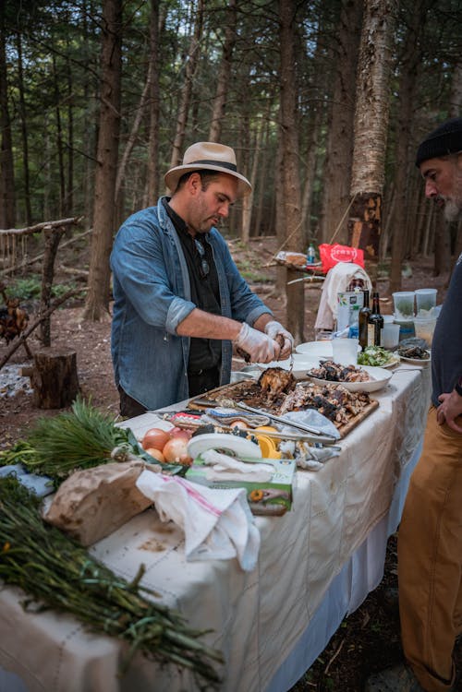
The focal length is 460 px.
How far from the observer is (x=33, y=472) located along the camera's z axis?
151 cm

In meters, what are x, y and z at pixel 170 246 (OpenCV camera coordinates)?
(-0.37, -0.61, 2.79)

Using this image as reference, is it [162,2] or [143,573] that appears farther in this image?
[162,2]

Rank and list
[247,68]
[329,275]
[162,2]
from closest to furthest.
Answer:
[329,275] → [162,2] → [247,68]

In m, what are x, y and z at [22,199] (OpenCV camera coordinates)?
(-11.88, -8.35, 26.09)

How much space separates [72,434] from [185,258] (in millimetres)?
1597

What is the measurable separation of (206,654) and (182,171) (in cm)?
253

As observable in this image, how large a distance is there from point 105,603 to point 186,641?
19cm

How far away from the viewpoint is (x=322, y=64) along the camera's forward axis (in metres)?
12.6

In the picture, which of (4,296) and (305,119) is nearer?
(4,296)

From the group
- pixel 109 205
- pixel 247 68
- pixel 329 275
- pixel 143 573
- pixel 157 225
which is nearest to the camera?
pixel 143 573

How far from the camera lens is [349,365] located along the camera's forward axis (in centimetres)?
275

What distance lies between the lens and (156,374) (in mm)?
2787

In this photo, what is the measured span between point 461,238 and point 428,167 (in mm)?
10165

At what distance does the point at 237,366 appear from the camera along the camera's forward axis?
729 centimetres

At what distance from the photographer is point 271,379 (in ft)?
8.23

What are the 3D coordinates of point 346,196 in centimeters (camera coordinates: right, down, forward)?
(217, -284, 865)

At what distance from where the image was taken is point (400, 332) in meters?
3.82

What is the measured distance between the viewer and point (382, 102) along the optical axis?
4.93 metres

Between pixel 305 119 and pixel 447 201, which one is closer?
pixel 447 201

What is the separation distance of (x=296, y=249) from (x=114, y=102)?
4700 millimetres

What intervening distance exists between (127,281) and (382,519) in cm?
206

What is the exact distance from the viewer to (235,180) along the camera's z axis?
285 centimetres
